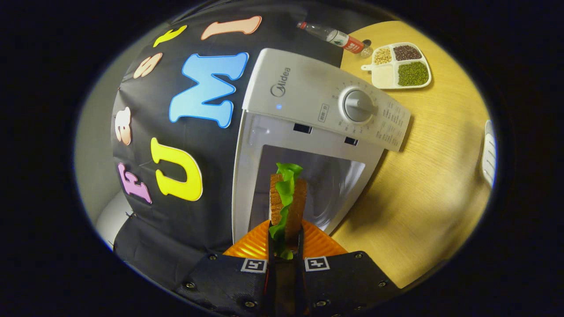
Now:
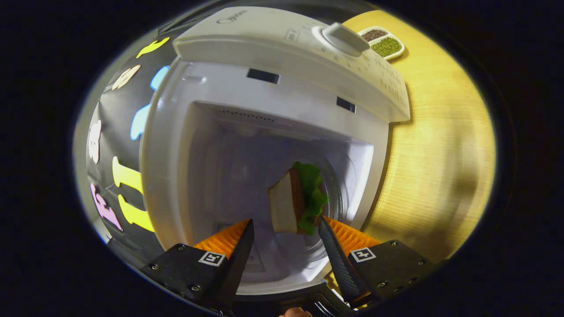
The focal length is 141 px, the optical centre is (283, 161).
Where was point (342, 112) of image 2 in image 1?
[347, 147]
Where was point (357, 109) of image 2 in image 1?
[359, 142]
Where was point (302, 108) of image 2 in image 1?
[322, 148]
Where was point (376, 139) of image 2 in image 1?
[368, 160]
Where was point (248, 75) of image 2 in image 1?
[294, 128]
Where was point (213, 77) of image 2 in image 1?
[273, 130]
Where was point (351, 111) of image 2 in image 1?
[354, 144]
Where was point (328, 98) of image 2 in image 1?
[339, 140]
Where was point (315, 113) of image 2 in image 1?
[328, 150]
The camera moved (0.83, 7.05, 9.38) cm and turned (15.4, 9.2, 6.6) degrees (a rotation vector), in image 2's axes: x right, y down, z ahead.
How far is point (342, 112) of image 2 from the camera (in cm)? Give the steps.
Same point in image 1: (347, 147)
Lens distortion: too large to triangulate
Depth by eye ~ 10.9 cm
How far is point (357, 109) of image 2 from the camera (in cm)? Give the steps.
Same point in image 1: (359, 142)
Lens distortion: too large to triangulate
Depth by eye ~ 11.5 cm
